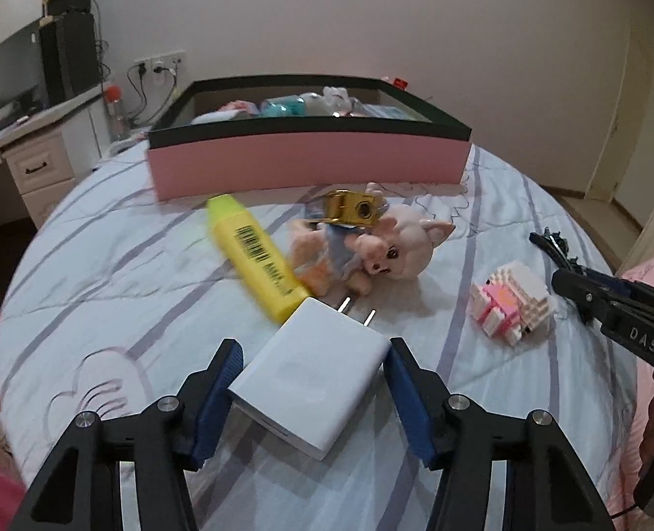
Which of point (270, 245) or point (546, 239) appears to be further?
point (546, 239)

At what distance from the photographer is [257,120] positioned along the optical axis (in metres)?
0.19

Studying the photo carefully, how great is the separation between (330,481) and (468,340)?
0.311ft

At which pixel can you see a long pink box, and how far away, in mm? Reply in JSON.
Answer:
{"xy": [308, 163], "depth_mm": 222}

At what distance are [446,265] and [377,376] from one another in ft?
0.30

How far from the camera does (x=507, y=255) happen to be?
0.626 feet

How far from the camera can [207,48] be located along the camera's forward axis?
3.174 feet

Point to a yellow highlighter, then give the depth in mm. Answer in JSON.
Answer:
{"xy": [254, 253], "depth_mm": 152}

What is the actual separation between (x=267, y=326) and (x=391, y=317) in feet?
0.20

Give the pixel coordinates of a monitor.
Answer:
(10, 78)

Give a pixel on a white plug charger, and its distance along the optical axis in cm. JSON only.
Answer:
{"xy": [313, 385], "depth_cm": 9.1}

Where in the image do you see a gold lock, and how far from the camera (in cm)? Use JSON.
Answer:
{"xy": [354, 209], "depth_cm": 13.1}

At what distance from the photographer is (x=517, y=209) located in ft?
0.79

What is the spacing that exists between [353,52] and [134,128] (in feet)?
3.53

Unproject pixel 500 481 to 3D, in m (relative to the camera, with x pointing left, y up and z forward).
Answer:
(-0.072, -0.087, 0.083)

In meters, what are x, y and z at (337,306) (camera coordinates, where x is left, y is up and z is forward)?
(-0.005, -0.020, 0.148)

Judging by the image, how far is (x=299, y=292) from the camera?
0.14 m

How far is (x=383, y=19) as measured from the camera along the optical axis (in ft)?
3.39

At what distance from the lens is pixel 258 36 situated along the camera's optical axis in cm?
99.0

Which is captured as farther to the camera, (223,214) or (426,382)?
(223,214)

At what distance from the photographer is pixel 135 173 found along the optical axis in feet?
0.77

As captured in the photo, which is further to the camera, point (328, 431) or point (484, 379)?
point (484, 379)

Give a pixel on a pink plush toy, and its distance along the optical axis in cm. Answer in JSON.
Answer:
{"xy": [396, 244], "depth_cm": 13.9}
